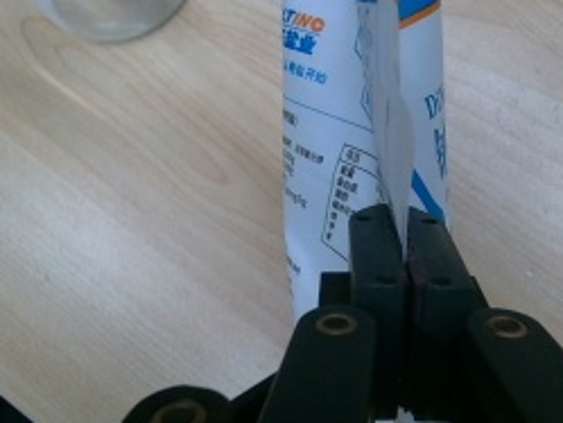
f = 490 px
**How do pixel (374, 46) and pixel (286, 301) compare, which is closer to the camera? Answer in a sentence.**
That's pixel (374, 46).

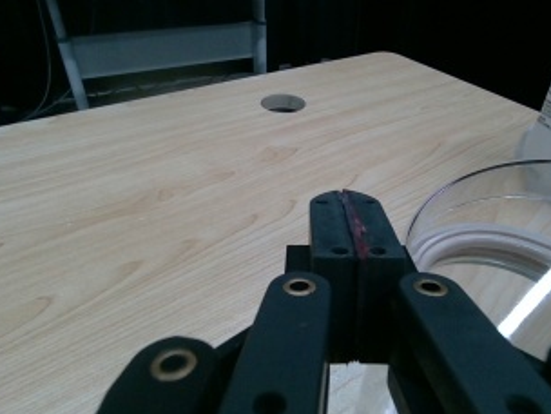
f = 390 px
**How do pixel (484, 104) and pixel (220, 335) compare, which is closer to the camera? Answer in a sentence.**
That's pixel (220, 335).

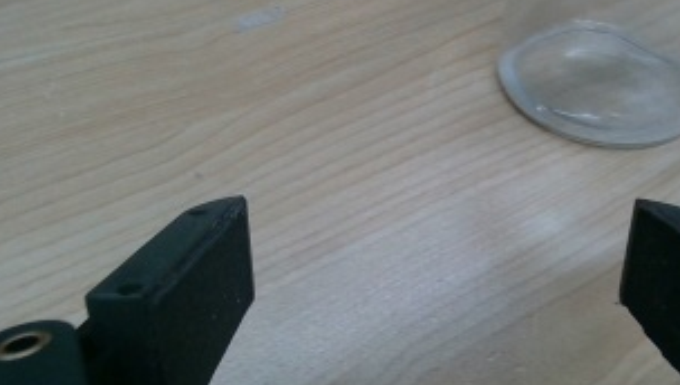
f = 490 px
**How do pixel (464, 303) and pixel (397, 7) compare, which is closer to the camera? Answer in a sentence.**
That's pixel (464, 303).

